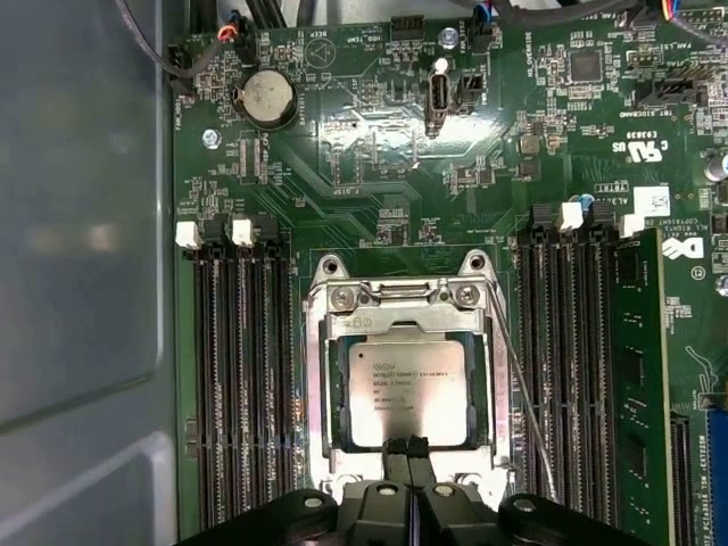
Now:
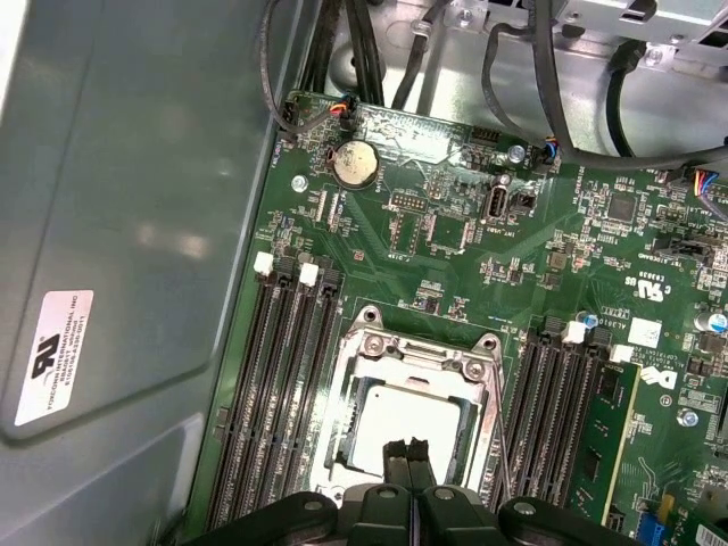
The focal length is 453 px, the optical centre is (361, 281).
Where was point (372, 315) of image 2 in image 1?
[333, 266]
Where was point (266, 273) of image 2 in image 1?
[193, 246]
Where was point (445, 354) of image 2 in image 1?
[428, 286]
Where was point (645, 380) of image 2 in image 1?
[668, 255]
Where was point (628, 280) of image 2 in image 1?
[616, 146]
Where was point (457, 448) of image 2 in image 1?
[472, 393]
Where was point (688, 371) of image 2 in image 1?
[715, 232]
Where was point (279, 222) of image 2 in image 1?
[200, 189]
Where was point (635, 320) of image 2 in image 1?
[636, 190]
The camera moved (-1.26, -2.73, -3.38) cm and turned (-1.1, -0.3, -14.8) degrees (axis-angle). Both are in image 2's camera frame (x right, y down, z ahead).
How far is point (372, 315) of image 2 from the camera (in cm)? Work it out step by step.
Match in image 1: (333, 266)
Lens distortion: small
Corrected for the turn = (333, 266) rotated by (1.1, 0.3, 14.8) degrees = (341, 251)
Shift in y = 251 − 315 = -64 px
Pixels from centre = 251 − 281 = -30 px
Depth = (focal length × move down − pixels from centre × move ahead) / shift = (453 × (-2.73) − (-30) × (-3.38)) / (-64) = (-1236.69 − 101.4) / (-64) = -1338.09 / (-64) = 20.9 cm
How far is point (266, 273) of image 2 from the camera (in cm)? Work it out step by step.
Match in image 1: (193, 246)
Lens distortion: small
Corrected for the turn = (193, 246) rotated by (1.1, 0.3, 14.8) degrees = (211, 196)
Shift in y = 196 − 273 = -77 px
Pixels from centre = 196 − 281 = -85 px
Depth = (focal length × move down − pixels from centre × move ahead) / shift = (453 × (-2.73) − (-85) × (-3.38)) / (-77) = (-1236.69 − 287.3) / (-77) = -1523.99 / (-77) = 19.8 cm
